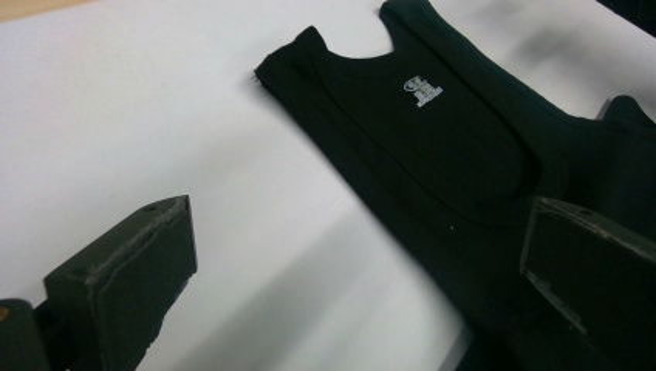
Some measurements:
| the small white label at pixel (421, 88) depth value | 9.9 inches |
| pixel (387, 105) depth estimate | 9.1 inches |
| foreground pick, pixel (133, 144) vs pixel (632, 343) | pixel (632, 343) |
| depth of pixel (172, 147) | 7.0 inches |
